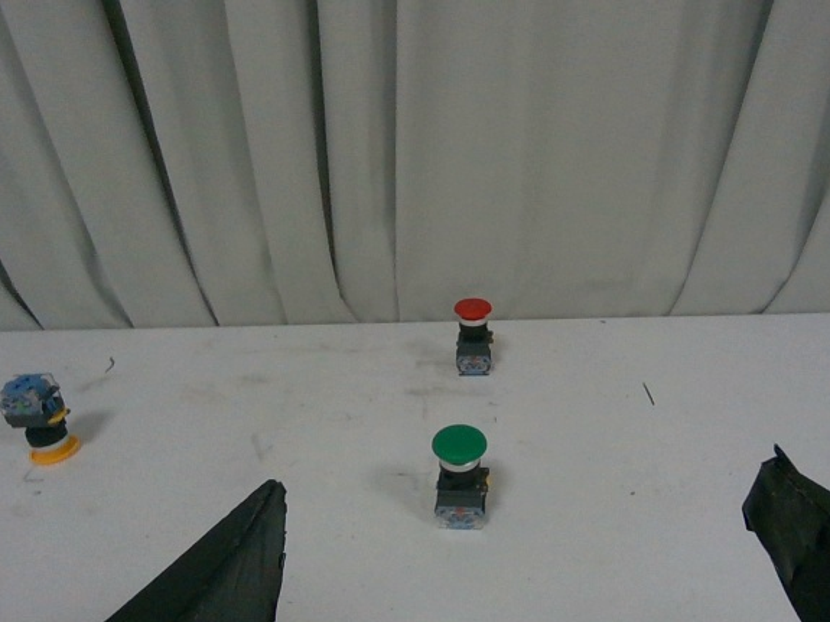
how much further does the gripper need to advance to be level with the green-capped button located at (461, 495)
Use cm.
22.6 cm
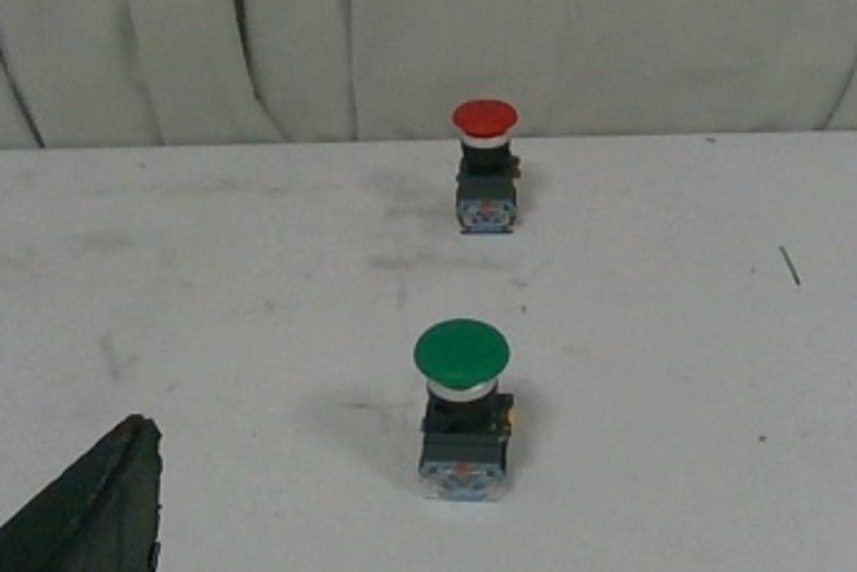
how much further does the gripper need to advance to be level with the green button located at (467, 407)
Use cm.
22.9 cm
